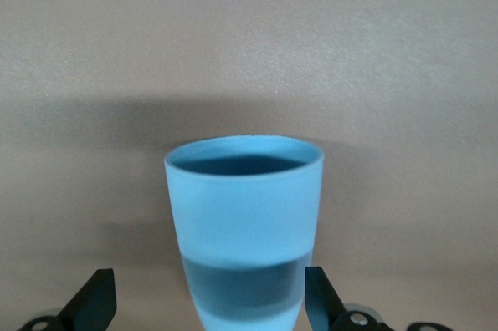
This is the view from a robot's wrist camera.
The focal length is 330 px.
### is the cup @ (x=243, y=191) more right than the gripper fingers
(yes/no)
Yes.

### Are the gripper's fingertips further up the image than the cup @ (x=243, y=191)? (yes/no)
No.

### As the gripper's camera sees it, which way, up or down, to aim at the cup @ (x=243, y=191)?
Shift up.

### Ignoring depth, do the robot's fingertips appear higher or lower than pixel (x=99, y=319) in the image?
The robot's fingertips are higher in the image.

